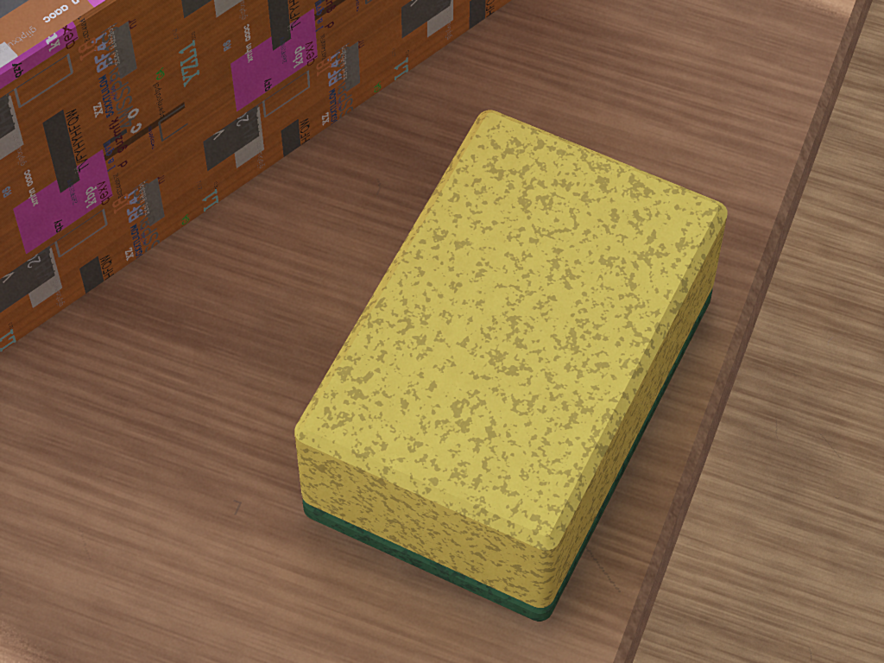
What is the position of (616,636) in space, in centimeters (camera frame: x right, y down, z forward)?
(3.5, 6.2, 48.7)

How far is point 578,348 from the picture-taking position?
1.562 feet

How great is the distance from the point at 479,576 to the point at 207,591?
56mm

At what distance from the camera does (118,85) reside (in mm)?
477

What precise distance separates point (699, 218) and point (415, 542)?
8.7 cm

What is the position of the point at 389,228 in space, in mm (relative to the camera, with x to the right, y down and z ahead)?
(-12, -23, 534)

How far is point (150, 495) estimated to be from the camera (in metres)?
0.502

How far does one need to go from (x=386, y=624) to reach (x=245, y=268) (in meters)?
0.090

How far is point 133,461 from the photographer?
50.6cm

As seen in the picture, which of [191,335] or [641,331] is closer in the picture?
[641,331]

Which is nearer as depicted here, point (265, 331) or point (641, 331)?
point (641, 331)

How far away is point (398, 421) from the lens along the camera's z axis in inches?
18.42

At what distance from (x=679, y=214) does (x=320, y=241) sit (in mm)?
86

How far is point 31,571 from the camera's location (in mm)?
494

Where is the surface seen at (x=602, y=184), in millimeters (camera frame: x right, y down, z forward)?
(33, -30, 495)

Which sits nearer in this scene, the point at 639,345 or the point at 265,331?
the point at 639,345

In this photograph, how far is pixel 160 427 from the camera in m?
0.510

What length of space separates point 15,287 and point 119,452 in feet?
0.134

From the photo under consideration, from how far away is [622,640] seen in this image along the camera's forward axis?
1.596 feet

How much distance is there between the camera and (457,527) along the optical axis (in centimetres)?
46.7
